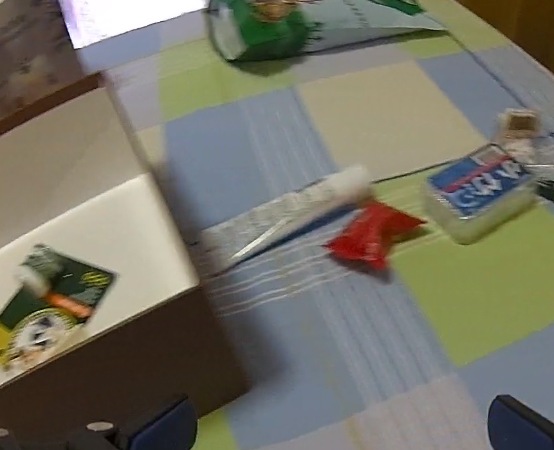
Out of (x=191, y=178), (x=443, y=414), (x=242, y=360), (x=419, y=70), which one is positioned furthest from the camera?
(x=419, y=70)

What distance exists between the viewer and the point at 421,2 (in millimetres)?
631

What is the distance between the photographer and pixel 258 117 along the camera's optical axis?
47.7cm

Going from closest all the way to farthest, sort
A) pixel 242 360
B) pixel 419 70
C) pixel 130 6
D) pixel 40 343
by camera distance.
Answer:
pixel 242 360, pixel 40 343, pixel 419 70, pixel 130 6

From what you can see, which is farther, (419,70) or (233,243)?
(419,70)

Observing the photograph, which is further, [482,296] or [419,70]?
[419,70]

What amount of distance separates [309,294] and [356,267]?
1.54 inches

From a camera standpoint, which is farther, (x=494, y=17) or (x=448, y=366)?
(x=494, y=17)

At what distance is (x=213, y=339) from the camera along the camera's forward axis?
0.761 ft

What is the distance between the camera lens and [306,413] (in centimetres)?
27.1

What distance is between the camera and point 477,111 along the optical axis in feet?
1.473

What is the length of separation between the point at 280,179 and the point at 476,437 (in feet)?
0.855

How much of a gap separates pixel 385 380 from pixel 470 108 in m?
0.309

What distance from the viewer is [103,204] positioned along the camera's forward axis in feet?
1.372

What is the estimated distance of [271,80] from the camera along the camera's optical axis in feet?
1.707

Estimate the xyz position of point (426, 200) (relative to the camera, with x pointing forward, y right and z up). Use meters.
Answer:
(0.356, 0.114, 0.020)

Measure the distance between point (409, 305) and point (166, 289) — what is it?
0.576 ft

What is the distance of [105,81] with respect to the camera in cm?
34.7

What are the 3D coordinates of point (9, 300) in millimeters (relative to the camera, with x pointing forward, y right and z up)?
(359, -230, -56)

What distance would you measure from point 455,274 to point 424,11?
1.411 feet

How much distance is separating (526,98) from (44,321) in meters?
0.513

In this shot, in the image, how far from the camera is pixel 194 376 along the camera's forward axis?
245 mm

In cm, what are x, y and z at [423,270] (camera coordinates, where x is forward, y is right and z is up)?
(33.0, 10.4, -3.2)
